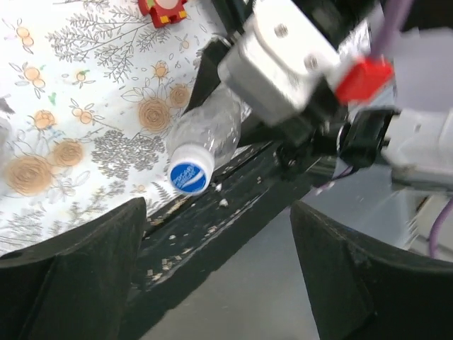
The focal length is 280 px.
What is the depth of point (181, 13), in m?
0.319
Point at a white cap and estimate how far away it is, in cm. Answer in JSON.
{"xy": [191, 169], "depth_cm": 18.3}
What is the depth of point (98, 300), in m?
0.095
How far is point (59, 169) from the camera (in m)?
0.291
